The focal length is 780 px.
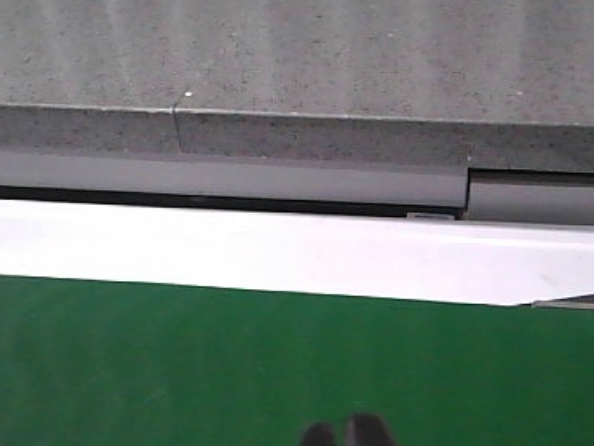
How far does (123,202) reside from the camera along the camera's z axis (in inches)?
27.35

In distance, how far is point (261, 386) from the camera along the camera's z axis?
0.404 m

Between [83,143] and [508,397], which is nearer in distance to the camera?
[508,397]

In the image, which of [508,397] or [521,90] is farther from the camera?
[521,90]

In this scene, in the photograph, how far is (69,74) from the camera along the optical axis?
2.247ft

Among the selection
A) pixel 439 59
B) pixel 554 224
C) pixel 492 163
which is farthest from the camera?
pixel 439 59

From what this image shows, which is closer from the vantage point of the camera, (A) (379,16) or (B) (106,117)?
(B) (106,117)

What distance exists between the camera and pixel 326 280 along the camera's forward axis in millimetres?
587

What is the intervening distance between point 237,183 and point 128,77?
4.95 inches

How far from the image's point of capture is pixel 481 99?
0.599m

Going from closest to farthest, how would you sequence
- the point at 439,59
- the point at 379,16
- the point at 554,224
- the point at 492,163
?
the point at 492,163, the point at 554,224, the point at 439,59, the point at 379,16

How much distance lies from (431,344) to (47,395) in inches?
7.99

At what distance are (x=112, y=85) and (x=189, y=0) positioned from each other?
0.648ft

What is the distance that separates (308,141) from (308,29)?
176mm

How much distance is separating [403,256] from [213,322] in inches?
8.08

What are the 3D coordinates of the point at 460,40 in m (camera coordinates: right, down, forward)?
(0.144, -0.159, 0.695)

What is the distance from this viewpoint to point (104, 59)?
27.83 inches

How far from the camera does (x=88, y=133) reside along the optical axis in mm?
641

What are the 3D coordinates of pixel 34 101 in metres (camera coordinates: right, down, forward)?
(-0.208, -0.096, 0.645)

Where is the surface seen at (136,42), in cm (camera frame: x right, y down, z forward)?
(-14.5, -16.3, 73.4)

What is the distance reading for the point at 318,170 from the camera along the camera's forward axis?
643 millimetres

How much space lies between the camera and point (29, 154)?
2.197ft

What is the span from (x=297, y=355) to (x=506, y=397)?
11.1cm
